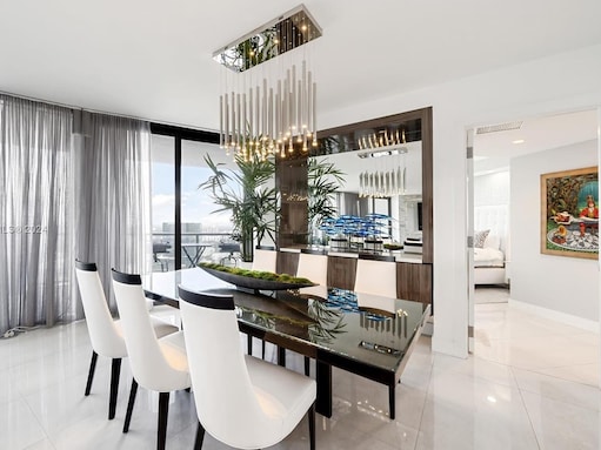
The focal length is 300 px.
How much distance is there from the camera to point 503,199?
21.8 feet

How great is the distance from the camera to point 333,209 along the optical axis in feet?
14.6

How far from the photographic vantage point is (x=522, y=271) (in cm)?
498

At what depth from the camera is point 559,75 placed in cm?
274

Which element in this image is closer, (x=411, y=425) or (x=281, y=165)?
(x=411, y=425)

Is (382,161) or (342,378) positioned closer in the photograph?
(342,378)

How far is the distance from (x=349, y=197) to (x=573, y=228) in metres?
2.99

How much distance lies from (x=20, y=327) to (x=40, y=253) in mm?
863

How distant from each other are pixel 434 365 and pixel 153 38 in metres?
3.67

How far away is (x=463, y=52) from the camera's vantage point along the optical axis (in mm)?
2673

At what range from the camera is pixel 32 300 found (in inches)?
127

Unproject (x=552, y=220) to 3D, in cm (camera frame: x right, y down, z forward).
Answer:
(353, -6, 467)

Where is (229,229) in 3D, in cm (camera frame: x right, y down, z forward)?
(-131, 9, 537)

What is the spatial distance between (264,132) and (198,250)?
314 centimetres

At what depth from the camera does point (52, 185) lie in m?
3.39

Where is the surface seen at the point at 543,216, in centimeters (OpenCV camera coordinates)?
(349, -11, 476)

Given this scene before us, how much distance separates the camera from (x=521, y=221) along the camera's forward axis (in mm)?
5068

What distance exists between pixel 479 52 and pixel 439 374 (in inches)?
107

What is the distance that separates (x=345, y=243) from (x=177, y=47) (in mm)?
3084

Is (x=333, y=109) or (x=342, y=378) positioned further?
(x=333, y=109)

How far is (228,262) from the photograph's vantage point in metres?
3.35

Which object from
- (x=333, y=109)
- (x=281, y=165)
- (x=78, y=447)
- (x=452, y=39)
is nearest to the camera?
(x=78, y=447)

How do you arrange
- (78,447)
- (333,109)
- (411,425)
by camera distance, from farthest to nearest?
(333,109) > (411,425) > (78,447)
